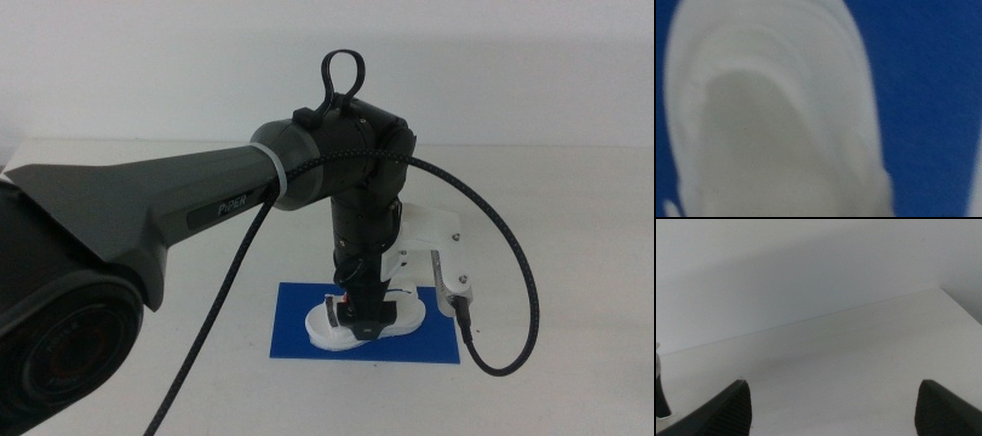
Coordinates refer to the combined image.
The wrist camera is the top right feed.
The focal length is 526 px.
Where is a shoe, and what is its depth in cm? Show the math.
Pixel: (774, 141)
Opposite edges: (671, 146), (881, 146)
Size in the image = 881 - 671 = 210 px
Actual size ≈ 5.6 cm
Depth = focal length × actual size / size in the image = 526 × 5.6 / 210 = 14.0 cm
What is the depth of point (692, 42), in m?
0.134
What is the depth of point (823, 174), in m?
0.140
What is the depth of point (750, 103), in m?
0.134
